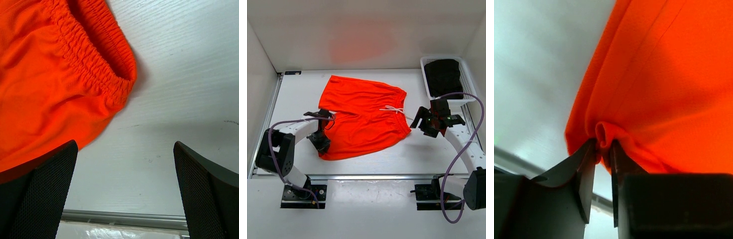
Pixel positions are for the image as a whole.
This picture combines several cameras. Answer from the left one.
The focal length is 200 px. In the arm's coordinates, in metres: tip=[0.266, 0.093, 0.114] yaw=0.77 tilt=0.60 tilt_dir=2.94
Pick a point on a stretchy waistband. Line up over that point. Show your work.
Stretchy waistband: pixel (95, 64)
Spot straight below the gripper: (159, 105)
Error right in the image ≈ -0.063 m
Error up in the image ≈ 0.049 m
Image right, in the arm's axes = (cos(yaw), sin(yaw)) = (cos(0.77), sin(0.77)) = (0.718, 0.696)
Image up, in the arm's axes = (-sin(yaw), cos(yaw)) = (-0.696, 0.718)
Move = error right · image right + error up · image up = -0.063 · (0.718, 0.696) + 0.049 · (-0.696, 0.718) = (-0.079, -0.009) m
Target = tip + move = (0.266, 0.093) + (-0.079, -0.009) = (0.187, 0.084) m
Length of the move = √((-0.079)² + (-0.009)²) = 0.080 m
Lined up already (within 0.02 m)? 0.080 ≥ 0.02, so no
